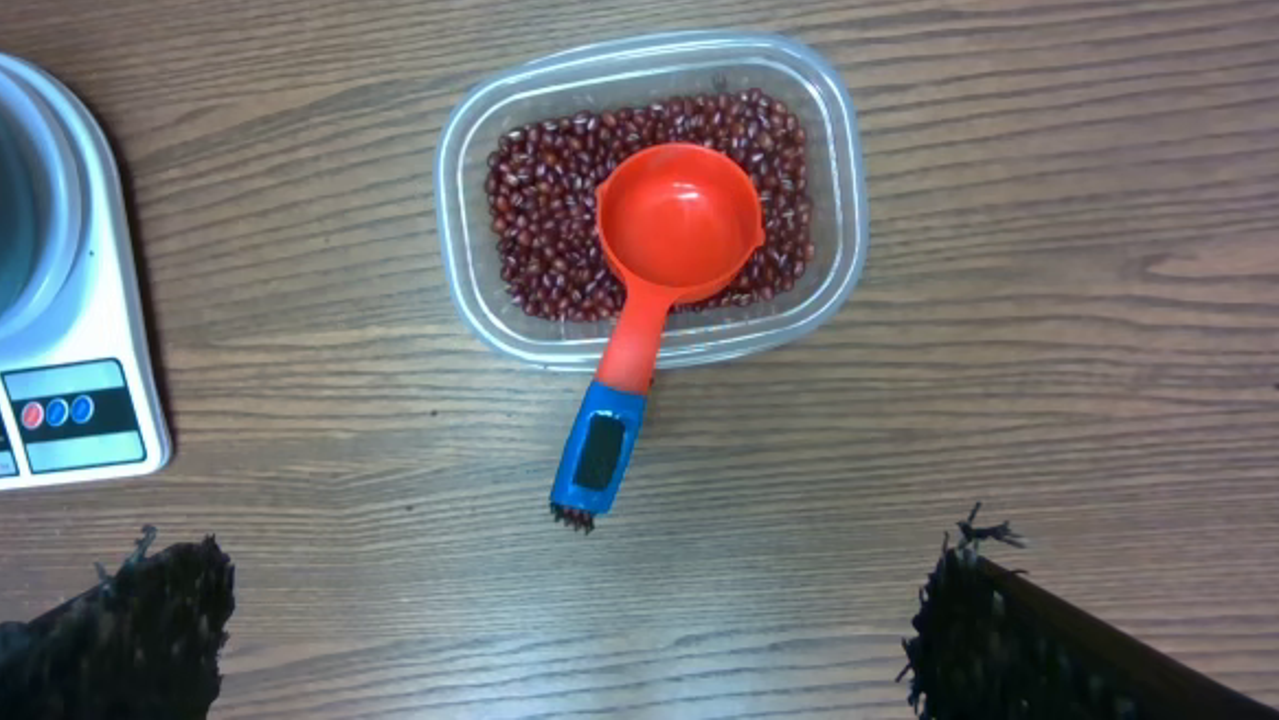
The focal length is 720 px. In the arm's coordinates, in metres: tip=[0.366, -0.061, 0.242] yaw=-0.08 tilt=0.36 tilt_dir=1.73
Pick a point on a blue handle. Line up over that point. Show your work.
Blue handle: pixel (602, 437)
Spot straight below the gripper: (628, 381)
Error right in the picture ≈ -0.008 m
Error up in the picture ≈ -0.020 m
Picture right, in the arm's axes = (cos(yaw), sin(yaw)) = (cos(-0.08), sin(-0.08)) = (0.997, -0.080)
Picture up, in the arm's axes = (-sin(yaw), cos(yaw)) = (0.080, 0.997)
Move = error right × picture right + error up × picture up = -0.008 × (0.997, -0.080) + (-0.020) × (0.080, 0.997) = (-0.010, -0.019) m
Goal = tip + move = (0.366, -0.061) + (-0.010, -0.019) = (0.356, -0.080) m
Length of the move = √((-0.010)² + (-0.019)²) = 0.021 m
Lined up before the move (within 0.02 m)? 0.021 ≥ 0.02, so no
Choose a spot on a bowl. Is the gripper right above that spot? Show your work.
Bowl: pixel (621, 73)
Spot straight below the gripper: (628, 381)
Error right in the picture ≈ -0.004 m
Error up in the picture ≈ 0.115 m
Picture right, in the arm's axes = (cos(yaw), sin(yaw)) = (cos(-0.08), sin(-0.08)) = (0.997, -0.080)
Picture up, in the arm's axes = (-sin(yaw), cos(yaw)) = (0.080, 0.997)
Move = error right × picture right + error up × picture up = -0.004 × (0.997, -0.080) + 0.115 × (0.080, 0.997) = (0.005, 0.115) m
Goal = tip + move = (0.366, -0.061) + (0.005, 0.115) = (0.371, 0.054) m
Length of the move = √(0.005² + 0.115²) = 0.115 m
Lined up (within 0.02 m)? 0.115 ≥ 0.02, so no
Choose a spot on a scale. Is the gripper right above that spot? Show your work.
Scale: pixel (31, 413)
Spot straight below the gripper: (628, 381)
Error right in the picture ≈ -0.306 m
Error up in the picture ≈ -0.034 m
Picture right, in the arm's axes = (cos(yaw), sin(yaw)) = (cos(-0.08), sin(-0.08)) = (0.997, -0.080)
Picture up, in the arm's axes = (-sin(yaw), cos(yaw)) = (0.080, 0.997)
Move = error right × picture right + error up × picture up = -0.306 × (0.997, -0.080) + (-0.034) × (0.080, 0.997) = (-0.308, -0.009) m
Goal = tip + move = (0.366, -0.061) + (-0.308, -0.009) = (0.058, -0.070) m
Length of the move = √((-0.308)² + (-0.009)²) = 0.308 m
Lined up (within 0.02 m)? 0.308 ≥ 0.02, so no
